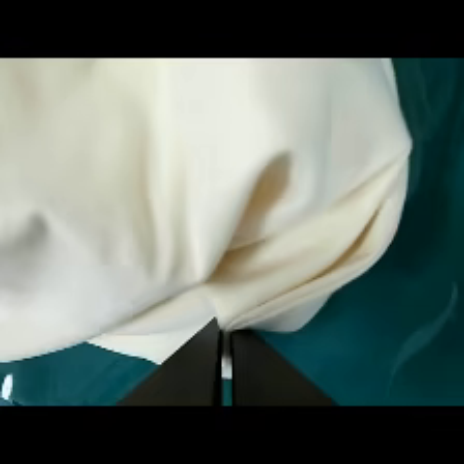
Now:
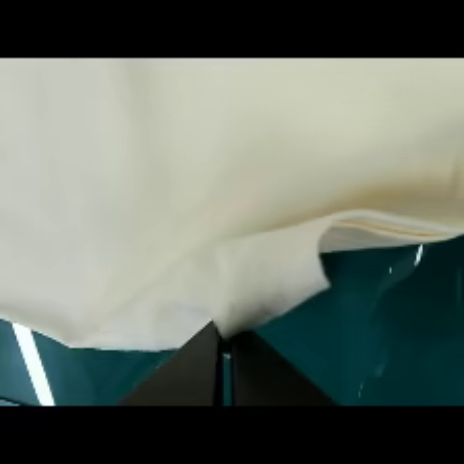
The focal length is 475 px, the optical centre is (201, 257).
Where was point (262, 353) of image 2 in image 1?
on the gripper
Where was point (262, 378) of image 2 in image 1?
on the gripper
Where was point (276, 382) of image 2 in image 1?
on the gripper
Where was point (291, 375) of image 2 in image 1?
on the gripper
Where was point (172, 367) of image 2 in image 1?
on the gripper
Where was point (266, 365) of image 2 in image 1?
on the gripper
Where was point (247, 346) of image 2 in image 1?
on the gripper
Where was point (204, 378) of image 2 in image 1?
on the gripper
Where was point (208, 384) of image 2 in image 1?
on the gripper
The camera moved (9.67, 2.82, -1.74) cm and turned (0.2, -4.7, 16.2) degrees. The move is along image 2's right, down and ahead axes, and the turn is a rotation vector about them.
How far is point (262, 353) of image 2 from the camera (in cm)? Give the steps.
Same point in image 1: it moves with the camera, so can't triangulate
Depth ~ 13.2 cm
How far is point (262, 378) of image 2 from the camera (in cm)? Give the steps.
Same point in image 1: it moves with the camera, so can't triangulate
Depth ~ 11.7 cm
